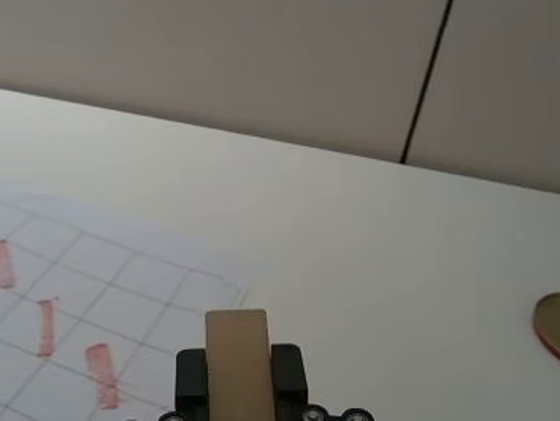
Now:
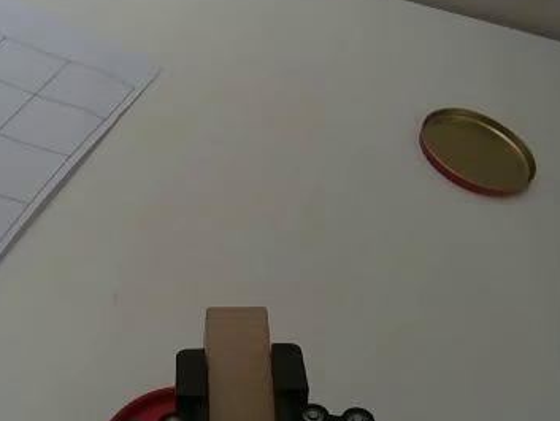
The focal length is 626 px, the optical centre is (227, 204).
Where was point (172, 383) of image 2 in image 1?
out of view
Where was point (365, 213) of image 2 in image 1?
[490, 402]
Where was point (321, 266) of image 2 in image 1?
out of view
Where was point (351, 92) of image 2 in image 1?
[463, 281]
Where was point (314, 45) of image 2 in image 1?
[424, 235]
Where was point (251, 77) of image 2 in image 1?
[371, 270]
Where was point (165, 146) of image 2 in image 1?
hidden
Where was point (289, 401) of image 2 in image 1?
on the gripper
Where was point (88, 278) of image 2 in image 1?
out of view
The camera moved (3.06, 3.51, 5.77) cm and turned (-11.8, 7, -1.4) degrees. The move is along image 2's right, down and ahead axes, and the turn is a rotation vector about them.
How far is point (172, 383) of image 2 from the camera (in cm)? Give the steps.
Match in image 1: out of view, so can't triangulate
Depth by eye ≈ 25.7 cm
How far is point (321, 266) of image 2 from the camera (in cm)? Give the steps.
Match in image 1: out of view, so can't triangulate
Depth by eye ≈ 30.4 cm
